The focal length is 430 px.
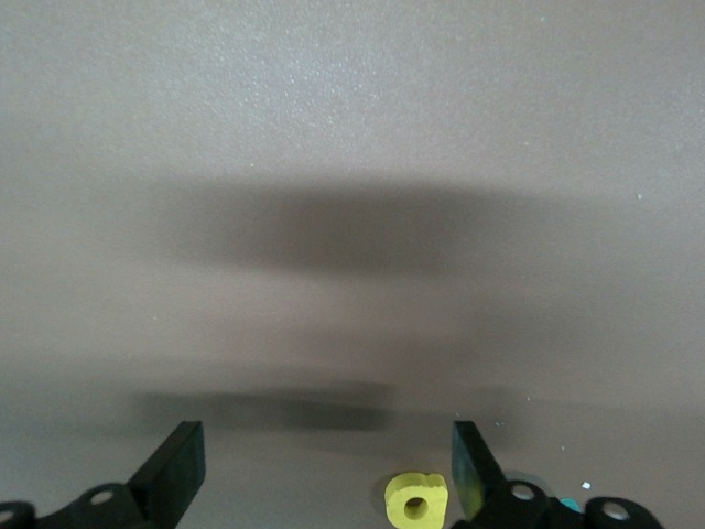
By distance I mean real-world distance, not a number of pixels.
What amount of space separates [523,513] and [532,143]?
4.40 inches

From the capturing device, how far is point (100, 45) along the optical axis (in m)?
0.134

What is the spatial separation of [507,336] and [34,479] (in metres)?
0.202

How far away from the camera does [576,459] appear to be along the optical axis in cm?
18.0

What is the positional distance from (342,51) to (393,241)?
6.5 cm

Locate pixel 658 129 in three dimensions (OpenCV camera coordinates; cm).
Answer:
(10.3, -4.8, 14.4)

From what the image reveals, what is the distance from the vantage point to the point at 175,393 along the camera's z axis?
0.167 m

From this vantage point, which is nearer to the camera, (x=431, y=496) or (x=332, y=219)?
(x=332, y=219)

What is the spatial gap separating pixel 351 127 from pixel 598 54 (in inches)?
3.29

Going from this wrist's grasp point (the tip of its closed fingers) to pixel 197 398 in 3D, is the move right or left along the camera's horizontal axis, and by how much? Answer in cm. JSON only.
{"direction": "left", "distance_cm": 5.2}

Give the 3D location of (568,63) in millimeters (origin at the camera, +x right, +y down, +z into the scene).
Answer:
(70, -67, 138)

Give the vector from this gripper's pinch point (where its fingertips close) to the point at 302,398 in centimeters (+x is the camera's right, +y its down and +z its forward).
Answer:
(-1.1, -1.1, 0.5)

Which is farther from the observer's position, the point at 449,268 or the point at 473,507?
the point at 449,268

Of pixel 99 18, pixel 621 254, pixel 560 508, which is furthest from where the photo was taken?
pixel 621 254

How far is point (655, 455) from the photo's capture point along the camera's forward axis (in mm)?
181

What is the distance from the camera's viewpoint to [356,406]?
0.560 feet

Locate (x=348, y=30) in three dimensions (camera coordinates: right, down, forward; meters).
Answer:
(-0.002, -0.076, 0.134)

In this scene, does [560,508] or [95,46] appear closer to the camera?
[560,508]

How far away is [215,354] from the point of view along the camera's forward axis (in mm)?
163

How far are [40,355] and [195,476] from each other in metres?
0.079

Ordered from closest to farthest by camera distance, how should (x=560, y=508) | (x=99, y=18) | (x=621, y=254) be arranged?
(x=560, y=508), (x=99, y=18), (x=621, y=254)

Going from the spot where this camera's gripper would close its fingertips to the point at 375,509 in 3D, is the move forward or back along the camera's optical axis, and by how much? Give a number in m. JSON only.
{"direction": "forward", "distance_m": 0.021}

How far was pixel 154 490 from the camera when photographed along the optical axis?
0.115m

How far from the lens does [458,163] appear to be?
14.6 centimetres

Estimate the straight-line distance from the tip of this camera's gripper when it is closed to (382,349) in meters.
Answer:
0.038

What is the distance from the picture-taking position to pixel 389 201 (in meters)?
0.149

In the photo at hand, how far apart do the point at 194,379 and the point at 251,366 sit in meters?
0.023
